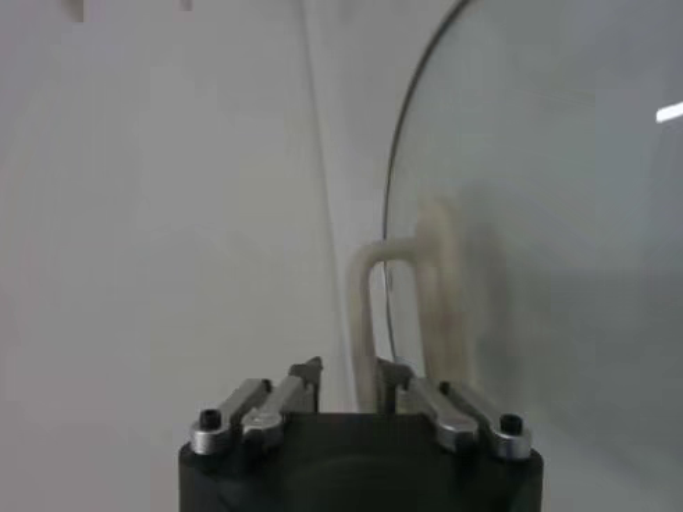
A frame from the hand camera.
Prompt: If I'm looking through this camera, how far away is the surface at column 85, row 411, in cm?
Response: The surface at column 85, row 411 lies at roughly 47.9 centimeters from the camera.

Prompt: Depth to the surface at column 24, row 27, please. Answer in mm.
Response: Measured from the camera, the surface at column 24, row 27 is 484 millimeters away.

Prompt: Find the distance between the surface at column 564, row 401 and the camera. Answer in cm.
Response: Measured from the camera, the surface at column 564, row 401 is 18.3 centimeters away.

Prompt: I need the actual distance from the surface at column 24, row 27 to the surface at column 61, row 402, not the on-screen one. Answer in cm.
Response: Measured point to point, the surface at column 24, row 27 and the surface at column 61, row 402 are 40.6 centimeters apart.

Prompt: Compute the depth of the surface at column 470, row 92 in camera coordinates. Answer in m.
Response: The surface at column 470, row 92 appears at a camera distance of 0.219 meters.

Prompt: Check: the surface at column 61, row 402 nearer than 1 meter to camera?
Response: Yes

